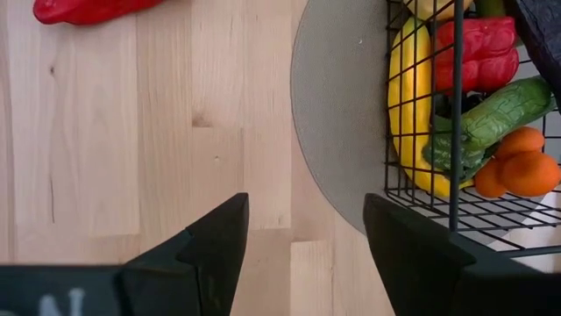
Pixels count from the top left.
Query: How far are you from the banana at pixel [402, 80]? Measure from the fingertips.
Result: 8.6 inches
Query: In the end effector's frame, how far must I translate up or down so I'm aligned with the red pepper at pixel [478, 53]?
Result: 2.2 inches up
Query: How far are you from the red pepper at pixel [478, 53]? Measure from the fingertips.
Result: 8.8 inches
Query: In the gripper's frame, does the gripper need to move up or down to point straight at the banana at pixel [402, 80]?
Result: up
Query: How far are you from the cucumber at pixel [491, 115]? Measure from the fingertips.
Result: 7.5 inches
